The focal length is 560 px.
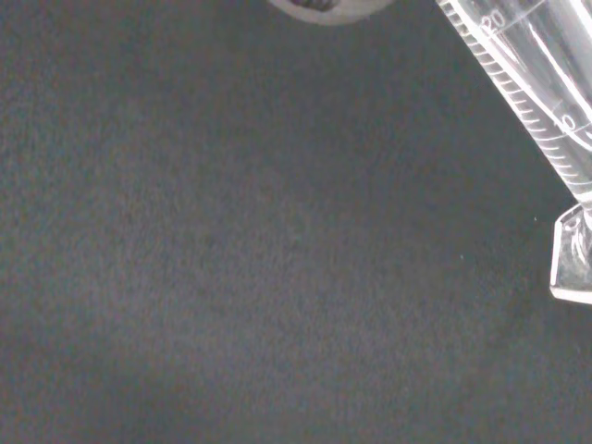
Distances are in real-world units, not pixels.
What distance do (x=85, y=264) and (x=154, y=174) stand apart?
6.0 centimetres

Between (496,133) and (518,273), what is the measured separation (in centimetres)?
7.2

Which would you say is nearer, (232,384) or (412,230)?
(412,230)

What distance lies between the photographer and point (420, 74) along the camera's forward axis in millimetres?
269

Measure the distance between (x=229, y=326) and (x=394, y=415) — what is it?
0.335 ft

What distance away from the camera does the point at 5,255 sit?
294 mm

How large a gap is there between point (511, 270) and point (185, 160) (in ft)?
0.570

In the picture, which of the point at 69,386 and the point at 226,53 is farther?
the point at 69,386

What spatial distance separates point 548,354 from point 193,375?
18.8 centimetres

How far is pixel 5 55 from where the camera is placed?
27.2 centimetres

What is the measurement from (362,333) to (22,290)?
0.179 metres

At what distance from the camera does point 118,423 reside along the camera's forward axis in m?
0.314

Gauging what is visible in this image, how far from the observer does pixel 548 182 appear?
0.278 m

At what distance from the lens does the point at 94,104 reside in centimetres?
27.6

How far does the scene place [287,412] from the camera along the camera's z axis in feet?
1.018

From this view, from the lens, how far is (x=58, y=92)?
27.5cm

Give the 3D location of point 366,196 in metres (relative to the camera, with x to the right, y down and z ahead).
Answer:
(0.034, -0.013, 0.282)

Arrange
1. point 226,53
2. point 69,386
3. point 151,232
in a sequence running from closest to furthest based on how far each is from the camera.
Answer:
point 226,53 < point 151,232 < point 69,386

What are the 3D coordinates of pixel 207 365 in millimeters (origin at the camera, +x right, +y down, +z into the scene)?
(-49, 77, 305)

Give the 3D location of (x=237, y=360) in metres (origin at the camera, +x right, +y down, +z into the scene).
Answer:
(-0.033, 0.074, 0.304)

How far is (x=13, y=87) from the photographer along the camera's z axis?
0.903 feet

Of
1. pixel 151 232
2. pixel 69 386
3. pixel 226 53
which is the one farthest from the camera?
pixel 69 386

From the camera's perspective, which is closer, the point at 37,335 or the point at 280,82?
the point at 280,82
